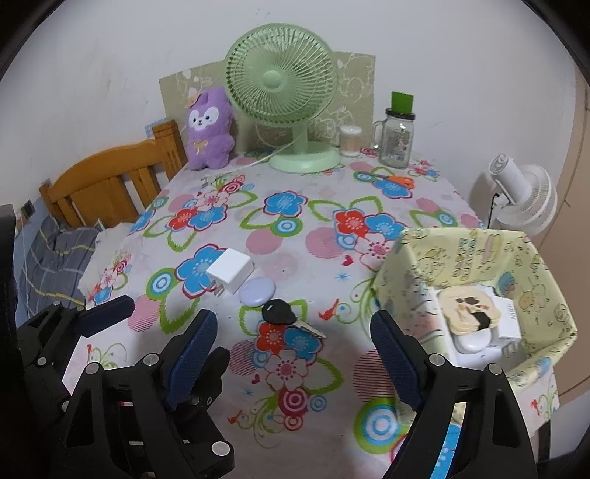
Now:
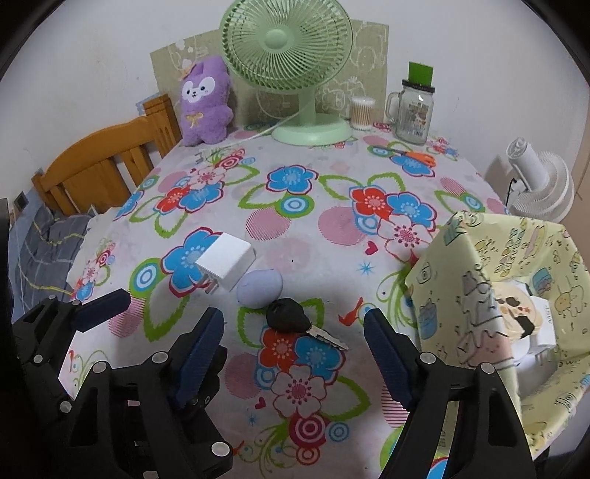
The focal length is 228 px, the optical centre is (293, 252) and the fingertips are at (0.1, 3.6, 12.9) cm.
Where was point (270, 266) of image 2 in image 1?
[265, 274]
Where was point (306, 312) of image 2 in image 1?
[293, 309]
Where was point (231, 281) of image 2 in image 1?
[234, 286]
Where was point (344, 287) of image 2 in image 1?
[323, 291]
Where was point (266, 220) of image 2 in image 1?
[263, 238]
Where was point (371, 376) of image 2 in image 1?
[344, 359]
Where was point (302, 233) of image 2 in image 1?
[292, 249]
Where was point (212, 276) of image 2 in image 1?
[219, 282]
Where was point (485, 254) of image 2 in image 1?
[438, 260]
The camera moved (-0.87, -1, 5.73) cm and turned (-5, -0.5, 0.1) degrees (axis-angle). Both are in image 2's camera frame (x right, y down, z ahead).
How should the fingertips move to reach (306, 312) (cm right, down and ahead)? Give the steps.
Match in image 1: (293, 309)
Lens distortion: small
Without the rotation = (293, 309) rotated by (5, 0.5, -0.1) degrees = (295, 288)
Shift in y = 288 - 312 = -24 px
Pixels from centre = 288 - 252 = 36 px
Depth = (focal length · move down - pixels from centre · move ahead) / shift = (228 · (-1) - 36 · 5.73) / (-24) = (-228 - 206.28) / (-24) = -434.28 / (-24) = 18.1 cm
Right of the camera = (x - centre x) · depth / focal length = (306 - 293) · 18.1 / 228 = 1.0 cm
Down from the camera = (y - centre y) · depth / focal length = (312 - 252) · 18.1 / 228 = 4.8 cm
Offset = (right, down, depth) - fingertips = (1.0, 4.8, 18.1) - (0.1, 3.6, 12.9) = (0.9, 1.2, 5.2) cm
Between the fingers? no
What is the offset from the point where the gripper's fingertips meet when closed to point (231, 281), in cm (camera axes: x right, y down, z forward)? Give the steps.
Match in image 1: (234, 286)
Lens distortion: small
Without the rotation = (234, 286) rotated by (5, 0.5, -0.1) degrees = (237, 266)
Shift in y = 266 - 281 = -15 px
Pixels from centre = 266 - 252 = 14 px
Depth = (focal length · move down - pixels from centre · move ahead) / shift = (228 · (-1) - 14 · 5.73) / (-15) = (-228 - 80.22) / (-15) = -308.22 / (-15) = 20.5 cm
Right of the camera ≈ -5.8 cm
Down from the camera ≈ 2.7 cm
Offset = (right, down, depth) - fingertips = (-5.8, 2.7, 20.5) - (0.1, 3.6, 12.9) = (-5.9, -0.9, 7.6) cm
Between the fingers? no
